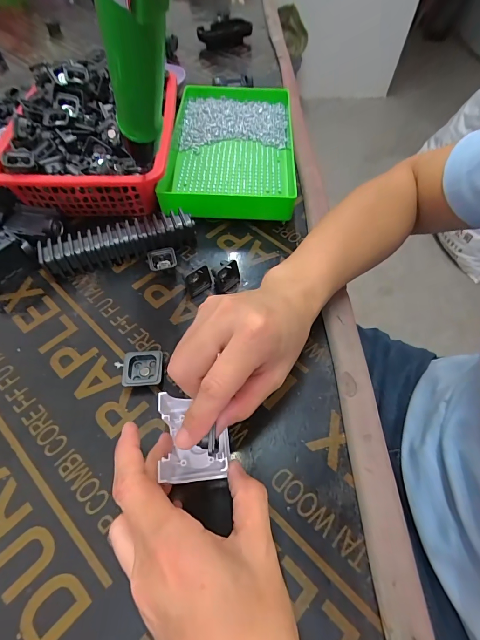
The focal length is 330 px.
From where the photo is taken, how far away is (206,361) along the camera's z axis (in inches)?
7.49

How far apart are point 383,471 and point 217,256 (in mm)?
243

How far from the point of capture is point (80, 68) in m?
0.402

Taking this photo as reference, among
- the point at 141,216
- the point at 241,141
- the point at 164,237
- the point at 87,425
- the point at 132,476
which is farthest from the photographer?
the point at 241,141

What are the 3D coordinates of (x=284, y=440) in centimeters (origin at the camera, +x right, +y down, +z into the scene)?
(3.4, 9.1, 24.9)

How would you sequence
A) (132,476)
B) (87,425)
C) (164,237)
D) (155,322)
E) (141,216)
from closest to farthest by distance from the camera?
(132,476)
(87,425)
(155,322)
(164,237)
(141,216)

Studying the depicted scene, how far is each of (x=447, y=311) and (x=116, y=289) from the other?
133.0cm

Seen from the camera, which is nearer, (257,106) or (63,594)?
(63,594)

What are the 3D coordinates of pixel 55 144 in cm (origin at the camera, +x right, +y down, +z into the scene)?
(-19.9, -18.9, 35.8)

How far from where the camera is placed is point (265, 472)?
23.7 centimetres

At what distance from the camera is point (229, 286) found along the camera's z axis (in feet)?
1.075

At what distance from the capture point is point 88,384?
0.271 meters

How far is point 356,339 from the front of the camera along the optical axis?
0.293 metres

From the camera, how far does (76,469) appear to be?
0.237 m

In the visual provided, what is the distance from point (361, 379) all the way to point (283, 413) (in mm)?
70

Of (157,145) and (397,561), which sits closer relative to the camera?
(397,561)

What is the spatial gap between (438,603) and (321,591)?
0.220m

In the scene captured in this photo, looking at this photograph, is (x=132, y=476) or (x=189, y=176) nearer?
(x=132, y=476)

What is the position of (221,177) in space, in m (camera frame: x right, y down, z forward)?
(-0.022, -0.173, 0.403)

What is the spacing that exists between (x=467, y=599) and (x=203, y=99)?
2.145 feet

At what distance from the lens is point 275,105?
47.9 cm

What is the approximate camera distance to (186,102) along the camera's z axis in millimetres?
477

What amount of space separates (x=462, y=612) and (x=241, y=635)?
0.303 m
